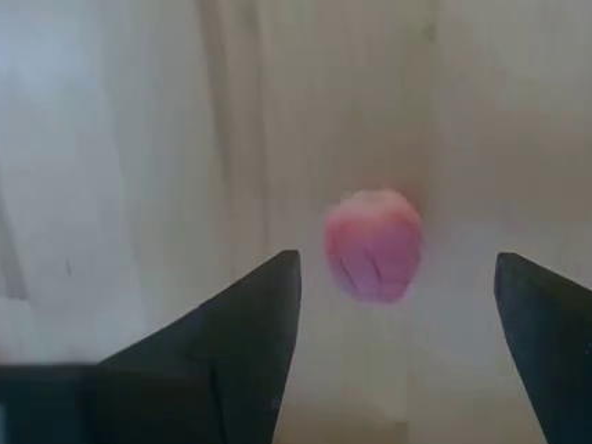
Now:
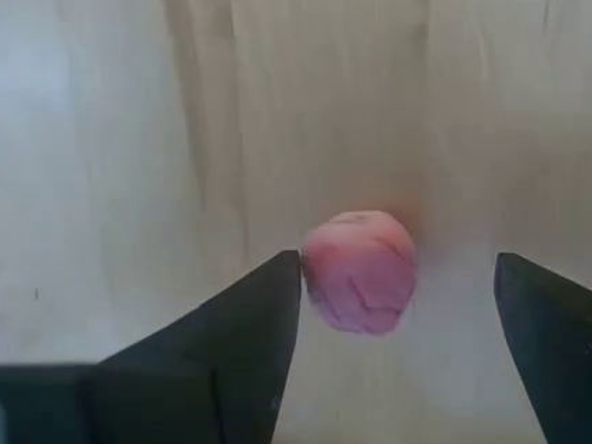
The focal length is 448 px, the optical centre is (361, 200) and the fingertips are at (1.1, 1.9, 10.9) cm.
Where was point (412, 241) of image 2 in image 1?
[419, 218]
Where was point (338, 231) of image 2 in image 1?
[355, 207]
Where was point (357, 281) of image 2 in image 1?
[372, 253]
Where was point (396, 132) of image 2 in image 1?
[405, 122]
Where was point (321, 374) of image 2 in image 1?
[335, 340]
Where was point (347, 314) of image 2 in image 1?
[363, 283]
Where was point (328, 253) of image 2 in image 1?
[347, 227]
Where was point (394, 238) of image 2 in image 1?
[404, 215]
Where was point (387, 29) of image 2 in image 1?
[400, 28]
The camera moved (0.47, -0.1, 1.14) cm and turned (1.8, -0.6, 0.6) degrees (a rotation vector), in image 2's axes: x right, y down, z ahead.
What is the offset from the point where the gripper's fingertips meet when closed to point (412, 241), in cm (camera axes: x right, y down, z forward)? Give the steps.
Match in image 1: (419, 218)
Lens distortion: small
Corrected for the turn = (419, 218) rotated by (-1.8, 0.6, -0.6) degrees = (424, 232)
Disparity in x = 424 - 412 = 12 px
Pixels from centre = 424 - 361 = 63 px
Depth = (focal length · move right - pixels from centre · move ahead) / disparity = (448 · 0.47 - 63 · 1.14) / 12 = (210.56 - 71.82) / 12 = 138.74 / 12 = 11.6 cm
Right of the camera = (x - centre x) · depth / focal length = (412 - 361) · 11.6 / 448 = 1.3 cm
Down from the camera = (y - centre y) · depth / focal length = (241 - 200) · 11.6 / 448 = 1.1 cm
From the fingertips = (right, down, depth) - fingertips = (1.3, 1.1, 11.6) - (1.1, 1.9, 10.9) = (0.2, -0.8, 0.7) cm
If I closed now, would that point be between the fingertips? maybe
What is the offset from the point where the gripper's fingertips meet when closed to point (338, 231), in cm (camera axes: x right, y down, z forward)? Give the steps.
Match in image 1: (355, 207)
Lens distortion: small
Corrected for the turn = (355, 207) rotated by (-1.8, 0.6, -0.6) degrees = (360, 221)
Disparity in x = 360 - 338 = 22 px
Pixels from centre = 360 - 361 = -1 px
Depth = (focal length · move right - pixels from centre · move ahead) / disparity = (448 · 0.47 - (-1) · 1.14) / 22 = (210.56 - (-1.14)) / 22 = 211.7 / 22 = 9.6 cm
Right of the camera = (x - centre x) · depth / focal length = (338 - 361) · 9.6 / 448 = -0.5 cm
Down from the camera = (y - centre y) · depth / focal length = (231 - 200) · 9.6 / 448 = 0.7 cm
From the fingertips = (right, down, depth) - fingertips = (-0.5, 0.7, 9.6) - (1.1, 1.9, 10.9) = (-1.6, -1.2, -1.3) cm
If I closed now, would that point be between the fingertips? maybe
